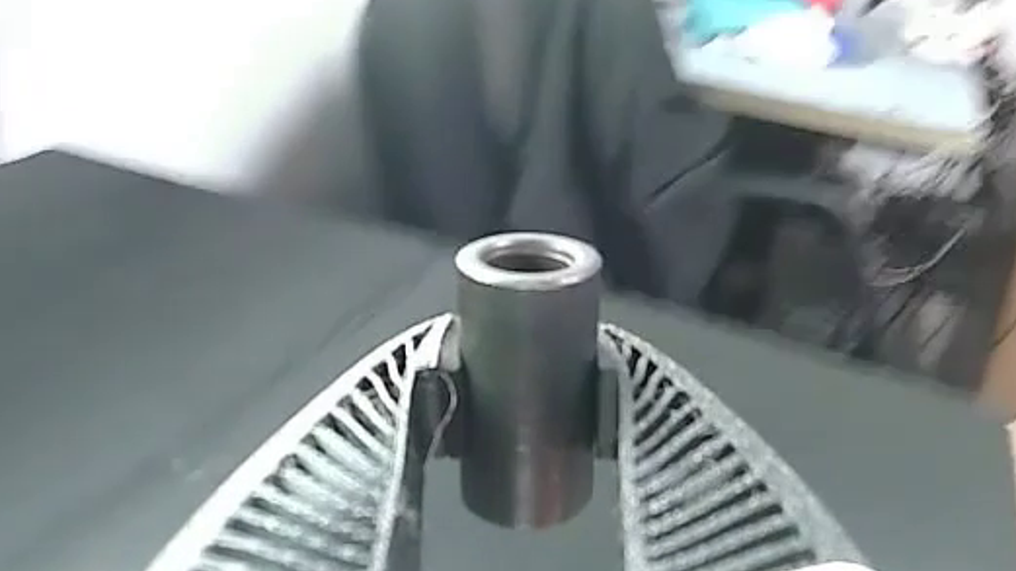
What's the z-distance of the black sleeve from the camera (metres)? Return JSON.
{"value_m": 0.119}

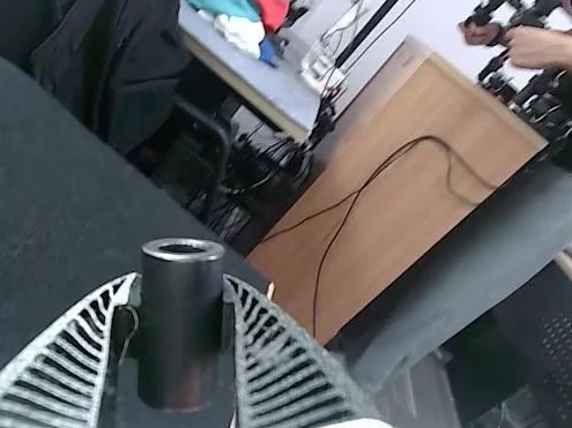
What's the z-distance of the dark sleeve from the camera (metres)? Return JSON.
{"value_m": 0.121}

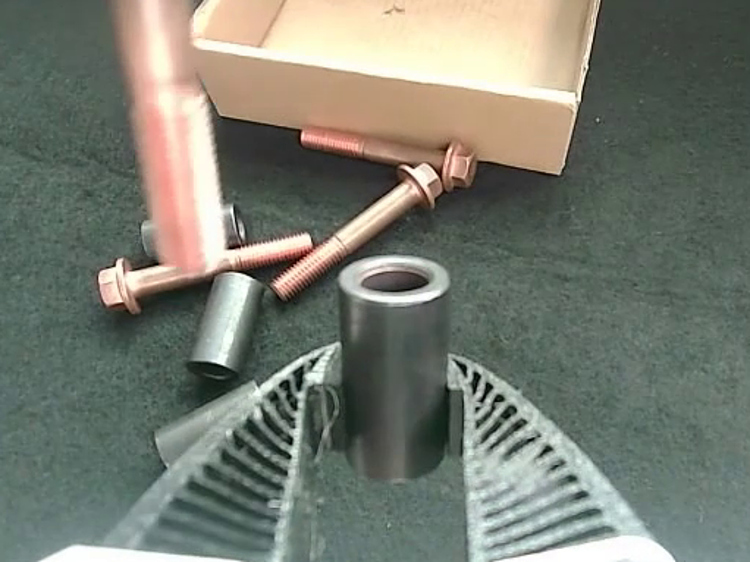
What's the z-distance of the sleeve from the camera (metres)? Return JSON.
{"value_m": 0.116}

